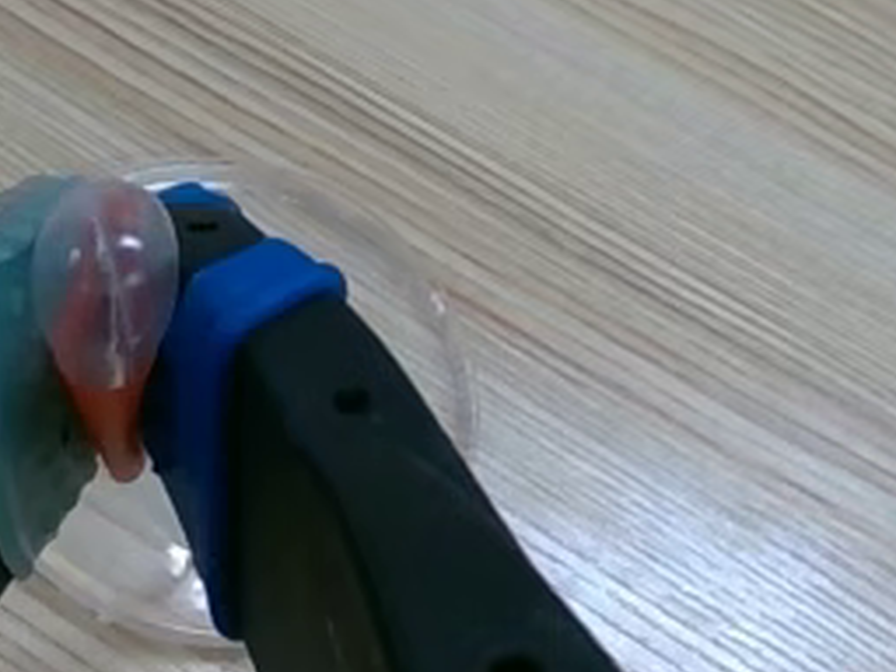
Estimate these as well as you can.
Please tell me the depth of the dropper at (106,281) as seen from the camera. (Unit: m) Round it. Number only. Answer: 0.11
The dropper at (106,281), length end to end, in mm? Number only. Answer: 24
